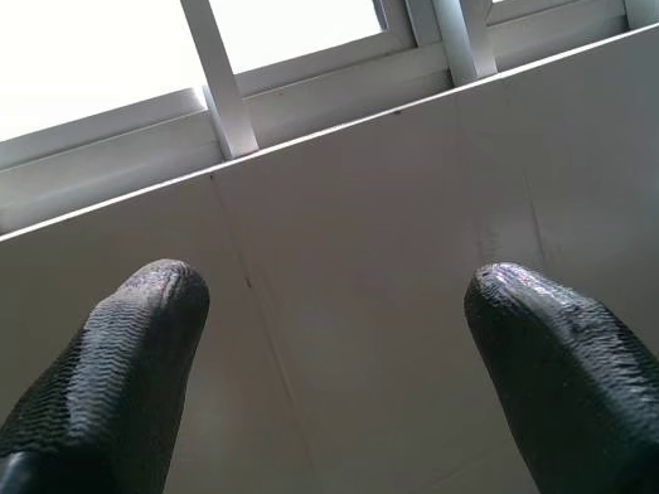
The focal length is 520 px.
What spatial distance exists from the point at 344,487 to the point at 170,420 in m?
0.274

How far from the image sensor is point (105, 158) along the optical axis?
12.91 inches

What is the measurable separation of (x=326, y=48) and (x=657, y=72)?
0.239 m

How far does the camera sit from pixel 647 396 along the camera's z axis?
62 mm

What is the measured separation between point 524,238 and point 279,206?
172mm

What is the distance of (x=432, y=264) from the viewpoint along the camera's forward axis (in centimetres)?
32.4

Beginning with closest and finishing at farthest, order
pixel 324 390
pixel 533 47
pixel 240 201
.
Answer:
pixel 240 201
pixel 324 390
pixel 533 47

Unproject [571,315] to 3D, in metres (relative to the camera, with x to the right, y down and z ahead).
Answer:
(0.035, 0.010, 0.076)

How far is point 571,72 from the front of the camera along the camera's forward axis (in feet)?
1.134

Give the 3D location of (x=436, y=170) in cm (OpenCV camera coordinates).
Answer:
(6.5, -4.7, 31.7)

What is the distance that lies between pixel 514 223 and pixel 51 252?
27.8 centimetres

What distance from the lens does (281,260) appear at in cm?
28.8

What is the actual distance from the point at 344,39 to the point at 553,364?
37.1 cm

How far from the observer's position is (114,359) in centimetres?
6.6

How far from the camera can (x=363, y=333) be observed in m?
0.313

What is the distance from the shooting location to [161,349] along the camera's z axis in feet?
0.253

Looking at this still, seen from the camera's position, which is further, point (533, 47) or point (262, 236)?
point (533, 47)

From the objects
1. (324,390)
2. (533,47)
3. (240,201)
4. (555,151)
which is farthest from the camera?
(533,47)

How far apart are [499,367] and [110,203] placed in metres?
0.222

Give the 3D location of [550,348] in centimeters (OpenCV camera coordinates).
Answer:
(3.1, 1.4, 7.4)

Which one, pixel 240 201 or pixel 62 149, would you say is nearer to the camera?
pixel 240 201

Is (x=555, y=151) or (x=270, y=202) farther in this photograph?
(x=555, y=151)

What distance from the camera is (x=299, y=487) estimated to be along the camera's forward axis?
1.030ft
